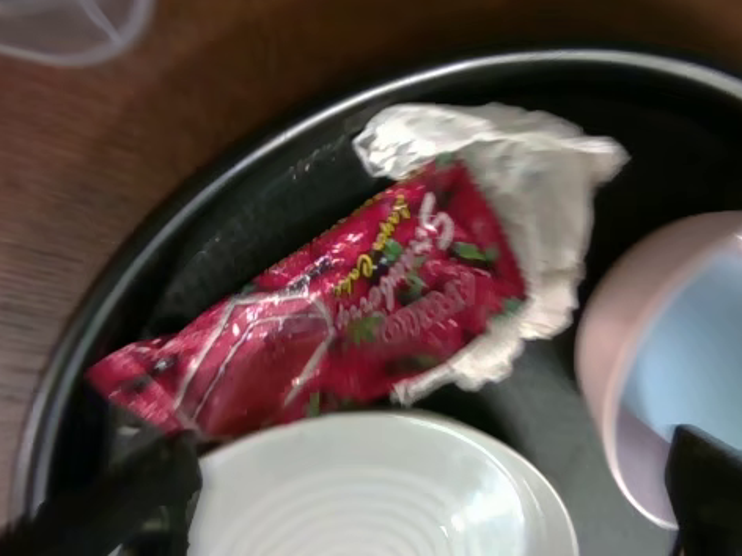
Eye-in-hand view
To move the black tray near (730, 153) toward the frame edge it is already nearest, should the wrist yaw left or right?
Left.
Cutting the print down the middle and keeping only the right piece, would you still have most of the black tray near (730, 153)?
Yes.
